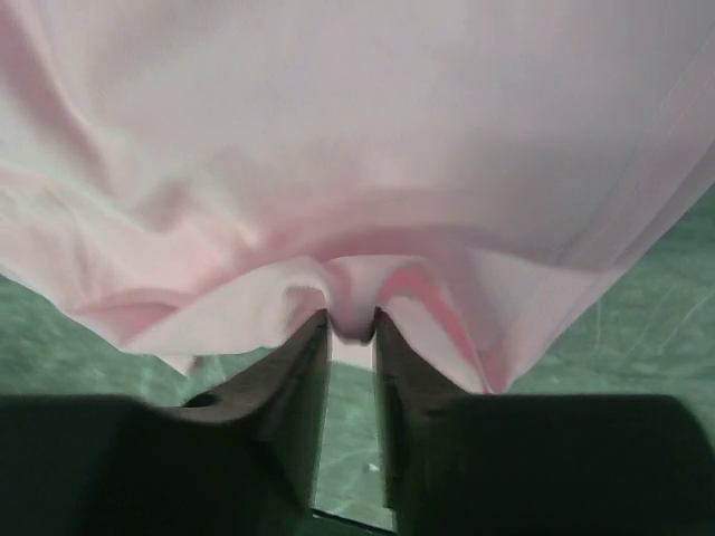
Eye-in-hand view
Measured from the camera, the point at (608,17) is 0.13 meters away.
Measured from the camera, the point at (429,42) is 0.14 meters away.
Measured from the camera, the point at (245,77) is 0.16 meters away.
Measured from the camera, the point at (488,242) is 0.17 meters away.
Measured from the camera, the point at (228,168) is 0.18 meters away.
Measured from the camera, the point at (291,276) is 0.17 meters away.
